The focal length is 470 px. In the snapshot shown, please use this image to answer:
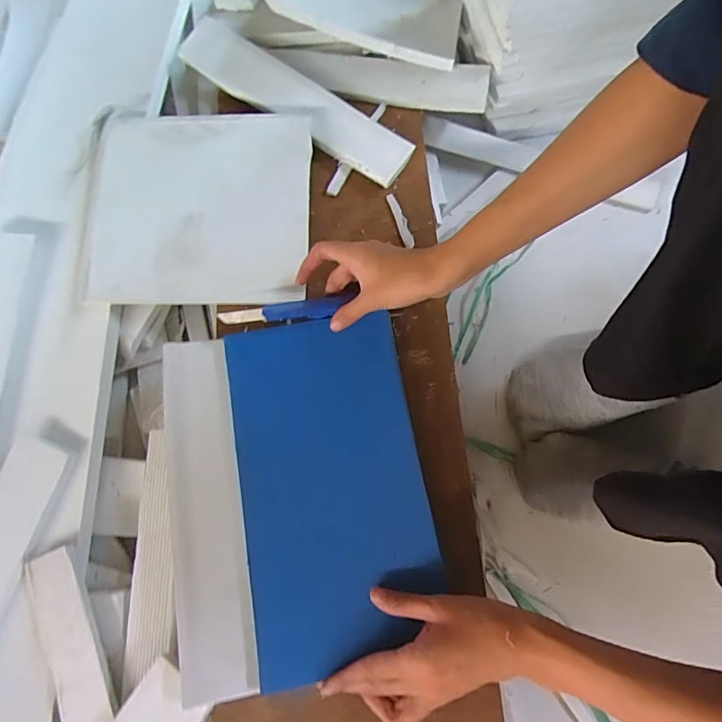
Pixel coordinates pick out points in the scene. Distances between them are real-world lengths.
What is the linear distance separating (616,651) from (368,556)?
180mm

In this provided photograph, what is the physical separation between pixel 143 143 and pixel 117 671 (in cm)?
48.1

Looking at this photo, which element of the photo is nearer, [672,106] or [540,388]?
[672,106]

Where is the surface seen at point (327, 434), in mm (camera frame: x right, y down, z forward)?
(-31, 66, 430)

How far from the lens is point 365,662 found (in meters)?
0.337

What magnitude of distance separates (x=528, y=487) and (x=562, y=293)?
21.5 cm

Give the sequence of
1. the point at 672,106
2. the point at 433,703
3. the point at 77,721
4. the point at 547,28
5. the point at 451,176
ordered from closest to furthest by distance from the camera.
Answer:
the point at 672,106
the point at 433,703
the point at 77,721
the point at 547,28
the point at 451,176

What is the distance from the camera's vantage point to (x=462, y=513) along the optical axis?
0.405 metres

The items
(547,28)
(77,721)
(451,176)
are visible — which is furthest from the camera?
(451,176)

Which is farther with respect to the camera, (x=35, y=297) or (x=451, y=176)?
(x=451, y=176)

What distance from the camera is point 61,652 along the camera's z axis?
0.409m

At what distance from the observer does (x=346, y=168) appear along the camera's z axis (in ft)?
1.623

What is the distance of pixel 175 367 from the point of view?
0.430 metres

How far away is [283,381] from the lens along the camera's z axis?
0.435 meters

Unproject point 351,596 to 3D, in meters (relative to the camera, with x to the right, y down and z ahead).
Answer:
(-0.007, 0.186, 0.375)

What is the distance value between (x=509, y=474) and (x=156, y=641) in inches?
13.71

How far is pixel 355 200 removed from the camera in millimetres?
495

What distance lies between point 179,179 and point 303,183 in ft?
0.393

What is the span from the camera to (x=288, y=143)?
1.588ft

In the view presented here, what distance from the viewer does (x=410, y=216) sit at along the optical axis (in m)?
0.487

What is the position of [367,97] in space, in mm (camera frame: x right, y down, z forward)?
(7, -287, 517)

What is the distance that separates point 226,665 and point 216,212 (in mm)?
391
